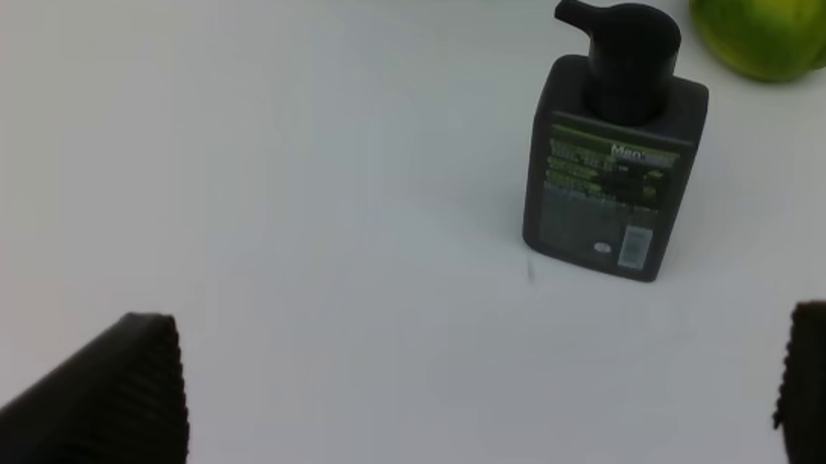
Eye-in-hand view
Find the depth of the dark bottle at (619, 125).
Answer:
approx. 34.7 cm
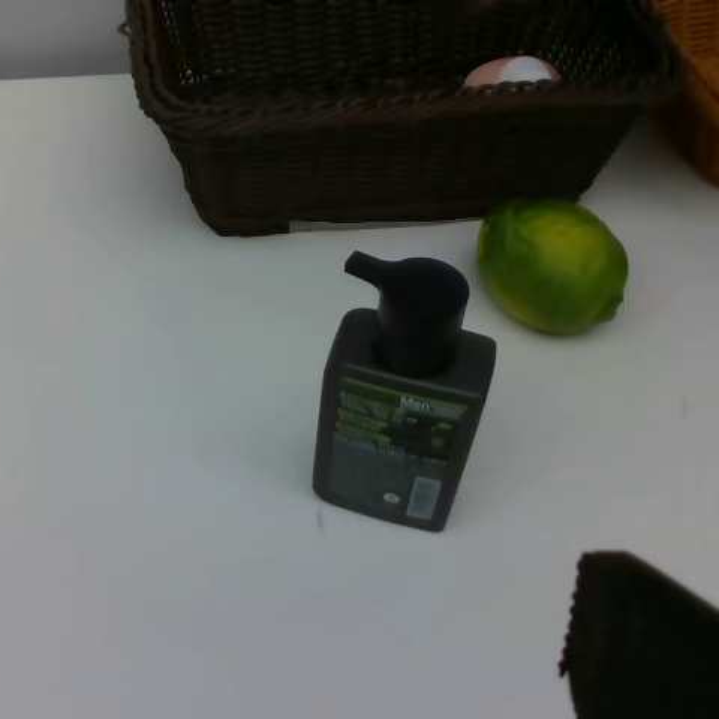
Find the depth of the dark grey-green bottle at (408, 378).
Answer:
approx. 34.6 cm
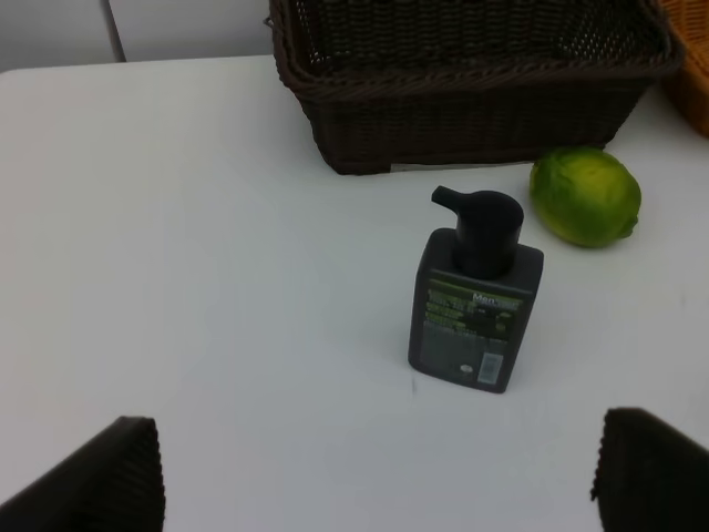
Find the depth of the dark bottle at (479, 277).
Answer:
approx. 34.6 cm
